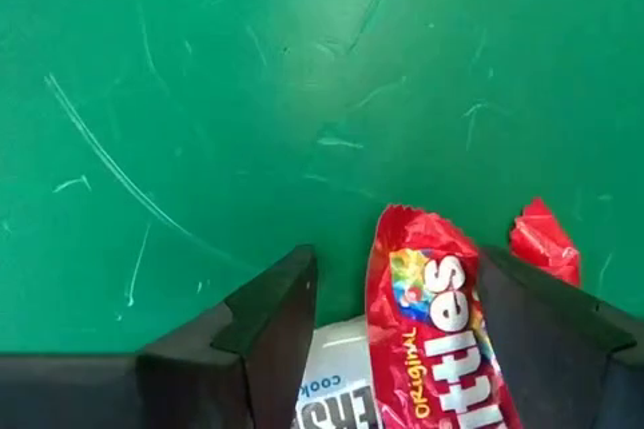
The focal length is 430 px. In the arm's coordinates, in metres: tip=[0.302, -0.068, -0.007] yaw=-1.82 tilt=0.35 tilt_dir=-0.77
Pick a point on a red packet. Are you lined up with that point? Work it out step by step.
Red packet: at (441, 389)
Spot straight below the gripper: (402, 267)
Offset right in the image ~ 0.007 m
Offset up in the image ~ -0.027 m
Image right, in the arm's axes = (cos(yaw), sin(yaw)) = (cos(-1.82), sin(-1.82)) = (-0.247, -0.969)
Image up, in the arm's axes = (-sin(yaw), cos(yaw)) = (0.969, -0.247)
Move = offset right * image right + offset up * image up = 0.007 * (-0.247, -0.969) + (-0.027) * (0.969, -0.247) = (-0.028, 0.000) m
New position = tip + move = (0.302, -0.068) + (-0.028, 0.000) = (0.274, -0.068) m
Distance to move = sqrt((-0.028)**2 + 0.000**2) = 0.028 m
Lined up (within 0.02 m)? 0.028 >= 0.02, so no
